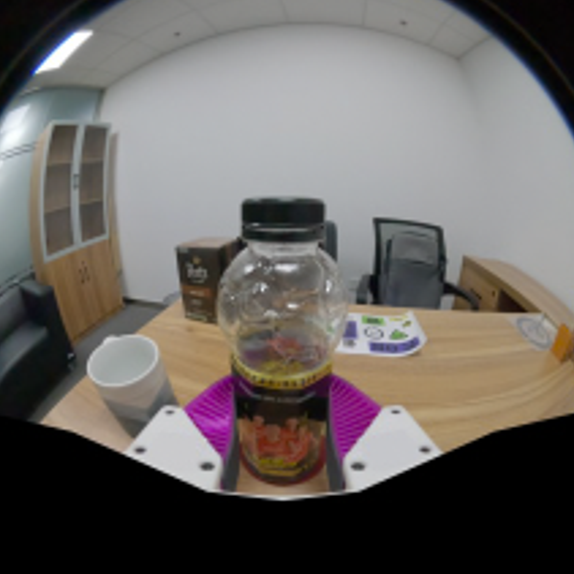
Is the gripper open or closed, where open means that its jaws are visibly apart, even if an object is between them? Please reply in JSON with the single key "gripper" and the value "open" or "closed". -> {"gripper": "open"}
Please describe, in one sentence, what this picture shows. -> The picture shows an office with a wooden table bearing a clear bottle with a black cap, a white and grey mug, a dark box and a colourful printed sheet, with a mesh-backed chair and a glass-fronted cabinet in the background.
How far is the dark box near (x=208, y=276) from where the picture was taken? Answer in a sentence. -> The distance from the camera to the dark box near (x=208, y=276) is 405 mm.
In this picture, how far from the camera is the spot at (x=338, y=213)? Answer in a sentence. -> The range from the camera to the spot at (x=338, y=213) is 1479 mm.
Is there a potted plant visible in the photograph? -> No, there is no potted plant visible in the photograph.
